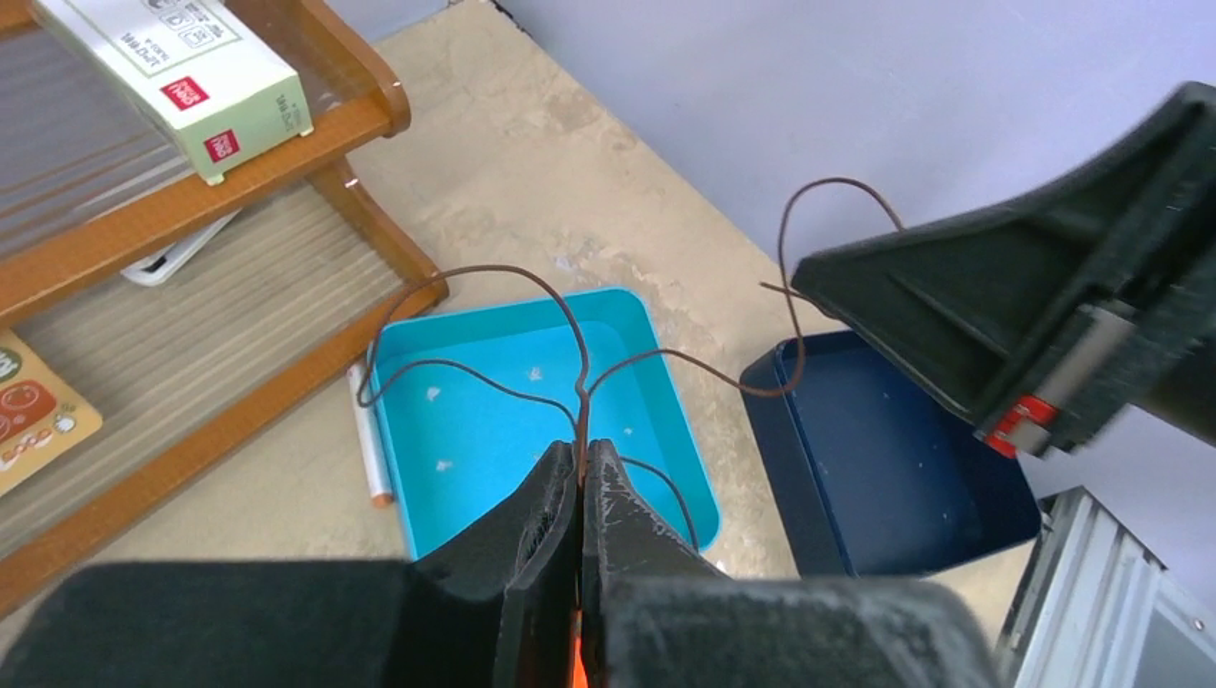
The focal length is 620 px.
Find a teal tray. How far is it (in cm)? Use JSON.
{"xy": [466, 436], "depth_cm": 41.3}
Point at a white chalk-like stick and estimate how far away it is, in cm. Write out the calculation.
Pixel: (364, 416)
Edges: (353, 364), (384, 507)
Size in the image = sqrt((384 - 353)^2 + (507 - 364)^2) = 146 px
True size ≈ 9.6 cm
Depth = focal length * true size / size in the image = 620 * 9.6 / 146 = 40.8 cm
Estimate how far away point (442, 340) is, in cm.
41.8
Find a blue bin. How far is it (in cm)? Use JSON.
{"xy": [901, 495], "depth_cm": 49.9}
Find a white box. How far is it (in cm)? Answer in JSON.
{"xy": [191, 65], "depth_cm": 24.7}
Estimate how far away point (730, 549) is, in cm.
44.0
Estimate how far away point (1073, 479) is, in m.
0.552
